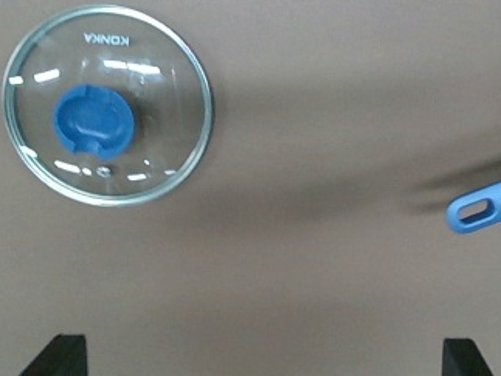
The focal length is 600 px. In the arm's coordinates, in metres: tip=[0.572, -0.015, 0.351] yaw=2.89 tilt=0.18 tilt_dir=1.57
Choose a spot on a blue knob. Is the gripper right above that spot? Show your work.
Blue knob: pixel (92, 115)
Where the gripper would land: (274, 87)
Gap right in the picture ≈ -0.137 m
Gap up in the picture ≈ -0.007 m
Picture right, in the arm's axes = (cos(yaw), sin(yaw)) = (cos(2.89), sin(2.89)) = (-0.969, 0.249)
Picture up, in the arm's axes = (-sin(yaw), cos(yaw)) = (-0.249, -0.969)
Move = gap right · picture right + gap up · picture up = -0.137 · (-0.969, 0.249) + (-0.007) · (-0.249, -0.969) = (0.134, -0.027) m
New position = tip + move = (0.572, -0.015) + (0.134, -0.027) = (0.706, -0.042) m
Distance to move = √(0.134² + (-0.027)²) = 0.137 m
Lined up (within 0.02 m)? 0.137 ≥ 0.02, so no
